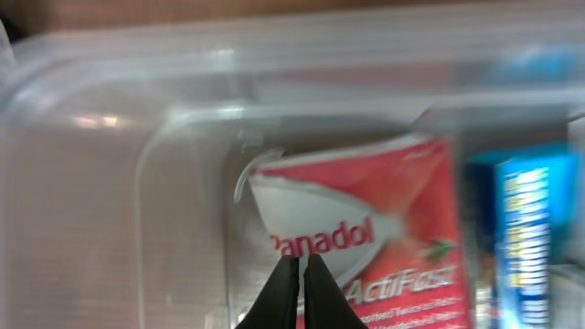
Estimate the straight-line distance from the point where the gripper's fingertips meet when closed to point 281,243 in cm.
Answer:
0.9

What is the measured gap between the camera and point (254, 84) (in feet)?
0.450

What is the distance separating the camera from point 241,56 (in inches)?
5.38

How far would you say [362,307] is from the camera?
0.315ft

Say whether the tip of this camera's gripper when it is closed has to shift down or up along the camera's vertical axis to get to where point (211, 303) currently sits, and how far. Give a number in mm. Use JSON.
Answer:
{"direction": "down", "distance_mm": 33}

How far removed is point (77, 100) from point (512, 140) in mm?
204

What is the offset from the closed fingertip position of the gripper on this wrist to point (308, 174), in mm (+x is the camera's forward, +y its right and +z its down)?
(6, 5, -31)

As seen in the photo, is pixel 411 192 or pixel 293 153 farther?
pixel 293 153

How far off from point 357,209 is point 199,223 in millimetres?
80

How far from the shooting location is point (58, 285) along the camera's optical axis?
145 millimetres

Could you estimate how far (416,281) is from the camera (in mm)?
96

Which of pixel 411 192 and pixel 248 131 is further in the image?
pixel 248 131

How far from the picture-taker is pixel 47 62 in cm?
14.0

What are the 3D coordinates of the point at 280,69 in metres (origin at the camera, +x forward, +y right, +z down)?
(0.136, -0.007, -0.044)

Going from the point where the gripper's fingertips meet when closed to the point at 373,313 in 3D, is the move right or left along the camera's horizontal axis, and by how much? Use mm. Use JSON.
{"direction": "right", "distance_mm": 26}

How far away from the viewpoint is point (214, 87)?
0.452 feet

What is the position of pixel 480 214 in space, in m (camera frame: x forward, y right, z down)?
(0.122, 0.077, 0.020)

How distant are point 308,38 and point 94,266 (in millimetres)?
150

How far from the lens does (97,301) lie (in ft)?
0.473

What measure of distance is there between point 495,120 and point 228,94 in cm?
12.3

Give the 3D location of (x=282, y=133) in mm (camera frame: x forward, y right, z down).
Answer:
(138, -6, -15)

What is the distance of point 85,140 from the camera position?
141mm

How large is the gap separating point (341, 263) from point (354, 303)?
0.014 meters

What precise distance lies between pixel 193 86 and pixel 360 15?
8.3 cm
